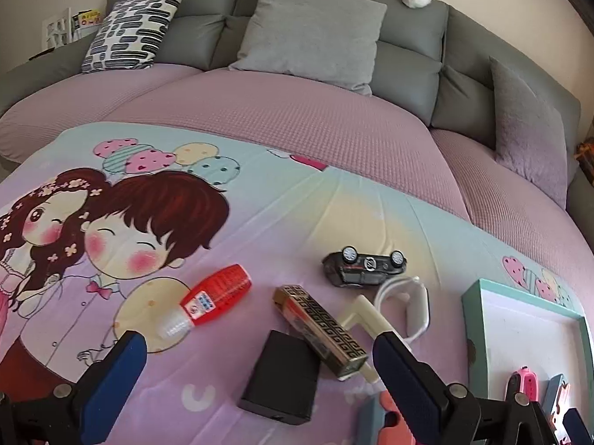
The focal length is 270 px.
If the red glue bottle seen at (x=215, y=298) were shoved straight toward the white watch, which way would it slide in the camera's view, left or right?
A) right B) left
A
Suppose the frame gets spun around a half turn. Would the orange-blue toy then be to the left or right of the red glue bottle seen at (x=215, y=298)?
A) right B) left
B
Turn the image upside down: which of the red glue bottle seen at (x=215, y=298) or the orange-blue toy would now appear higher?
A) the red glue bottle B) the orange-blue toy
B
If the white watch were pushed to the left in the image, would it end up nearer the photo's centre?
A) yes B) no
A
Would an on-camera flash light the white watch more strongly than the orange-blue toy?
A) no B) yes
A
